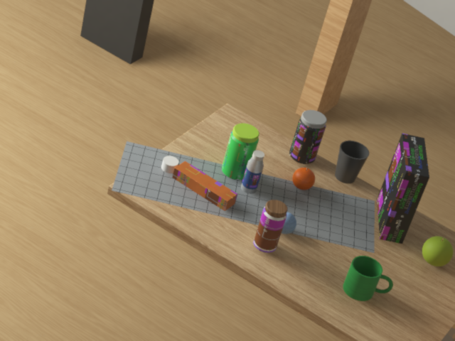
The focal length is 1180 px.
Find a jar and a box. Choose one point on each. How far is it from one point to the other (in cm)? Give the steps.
Jar: pixel (239, 150), depth ≈ 311.6 cm
Box: pixel (402, 188), depth ≈ 300.9 cm
Difference across the image ≈ 42.4 cm
Depth difference = 311.6 - 300.9 = 10.7 cm
Total distance = sqrt(difference across the image^2 + depth difference^2) = sqrt(42.4^2 + 10.7^2) = 43.7 cm
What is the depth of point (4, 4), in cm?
480.6
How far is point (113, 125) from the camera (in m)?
4.325
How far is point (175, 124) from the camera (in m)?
4.411
